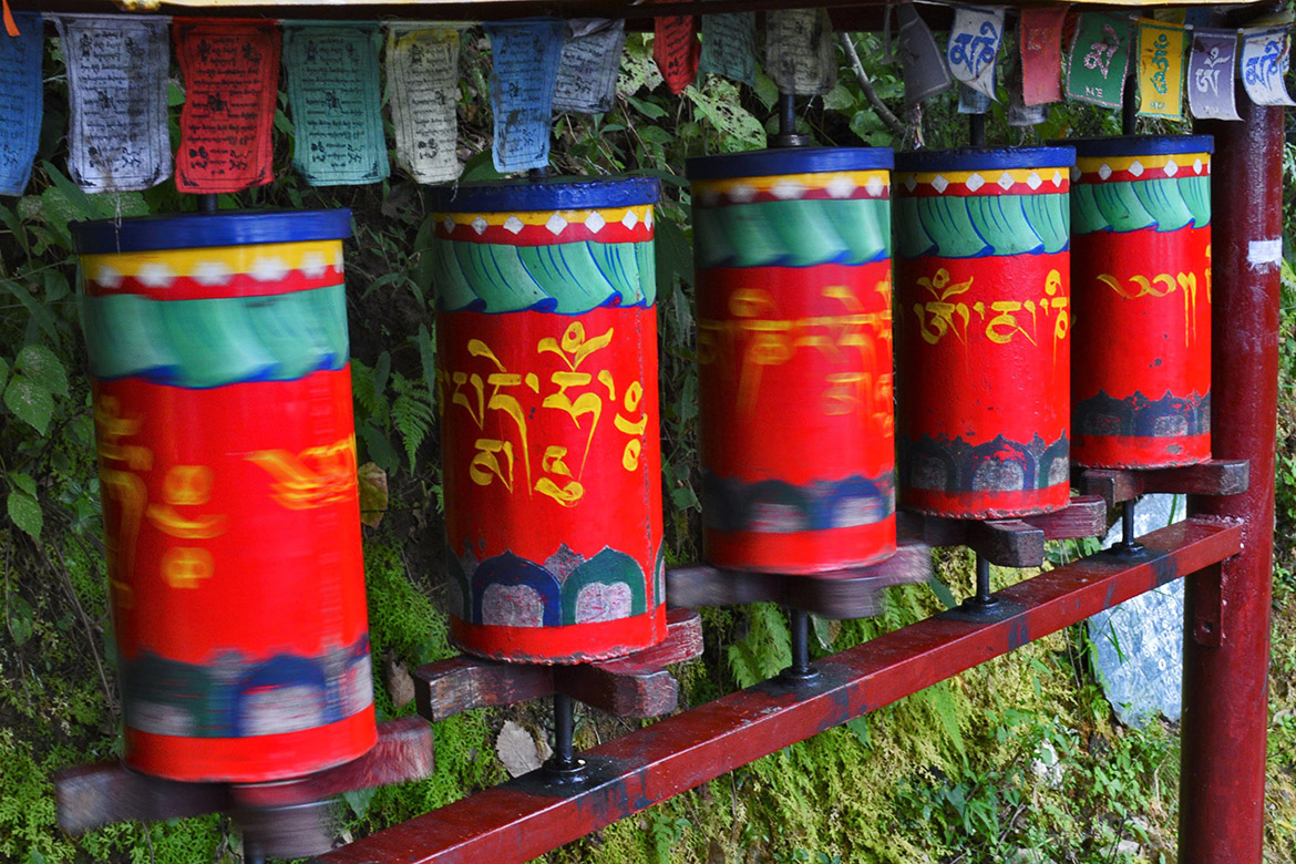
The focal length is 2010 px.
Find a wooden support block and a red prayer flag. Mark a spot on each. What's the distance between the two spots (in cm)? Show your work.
Wooden support block: at (574, 679), depth ≈ 229.3 cm
Red prayer flag: at (226, 102), depth ≈ 200.8 cm
Offset in the image plane ≈ 69.8 cm
Depth offset = 229.3 - 200.8 = 28.5 cm
Distance = √(offset in the image plane² + depth offset²) = √(69.8² + 28.5²) = 75.4 cm
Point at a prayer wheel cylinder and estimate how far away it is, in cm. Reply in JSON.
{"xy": [228, 490], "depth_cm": 197.9}
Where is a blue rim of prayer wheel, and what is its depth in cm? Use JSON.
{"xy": [211, 230], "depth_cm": 194.6}
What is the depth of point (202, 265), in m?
1.95
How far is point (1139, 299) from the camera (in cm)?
292.8
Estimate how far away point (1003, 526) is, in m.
2.76
